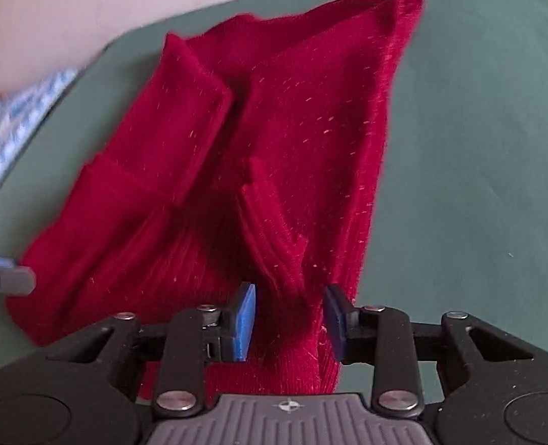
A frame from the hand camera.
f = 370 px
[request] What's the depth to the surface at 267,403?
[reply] 5.7 centimetres.
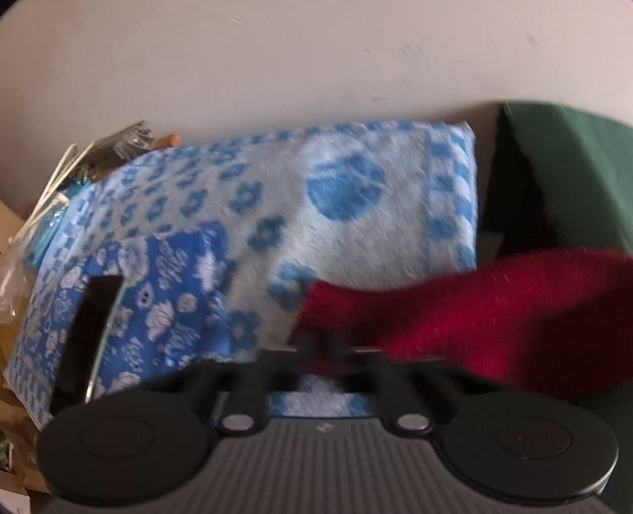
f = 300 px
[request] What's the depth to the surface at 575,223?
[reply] 17.9 centimetres.
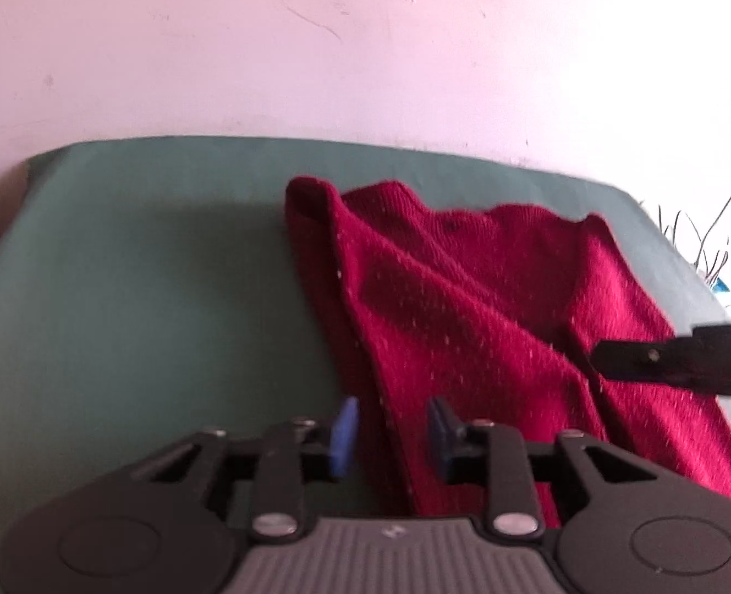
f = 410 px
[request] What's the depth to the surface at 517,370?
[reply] 19.3 centimetres.
